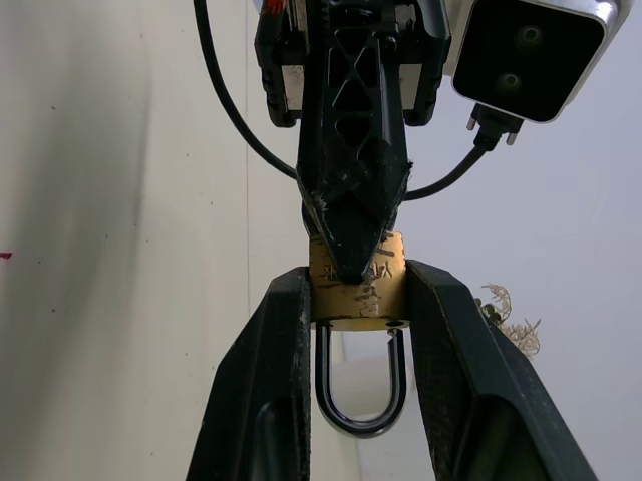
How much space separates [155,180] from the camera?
0.923ft

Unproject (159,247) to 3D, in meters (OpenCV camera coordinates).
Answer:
(-0.105, 0.005, 0.267)

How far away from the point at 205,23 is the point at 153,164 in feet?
0.45

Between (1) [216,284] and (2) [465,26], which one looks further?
(1) [216,284]

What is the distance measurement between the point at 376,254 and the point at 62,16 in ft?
0.84

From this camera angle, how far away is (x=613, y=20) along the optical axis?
4.76 inches

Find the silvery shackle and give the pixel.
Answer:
(360, 386)

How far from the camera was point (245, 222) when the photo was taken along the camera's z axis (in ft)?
1.30

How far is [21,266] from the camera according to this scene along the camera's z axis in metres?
0.17

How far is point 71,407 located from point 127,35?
0.26 m

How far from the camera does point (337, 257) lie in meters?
0.09

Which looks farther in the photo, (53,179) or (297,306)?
(53,179)

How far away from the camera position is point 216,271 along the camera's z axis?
0.33 metres

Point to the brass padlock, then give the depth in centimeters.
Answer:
(358, 294), 8.9 centimeters

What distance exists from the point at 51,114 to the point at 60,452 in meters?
0.17

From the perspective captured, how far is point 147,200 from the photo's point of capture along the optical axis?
268mm

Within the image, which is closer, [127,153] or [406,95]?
[406,95]

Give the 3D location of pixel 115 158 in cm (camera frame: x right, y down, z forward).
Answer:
(-12.6, -5.2, 24.9)

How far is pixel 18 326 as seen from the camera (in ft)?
0.53
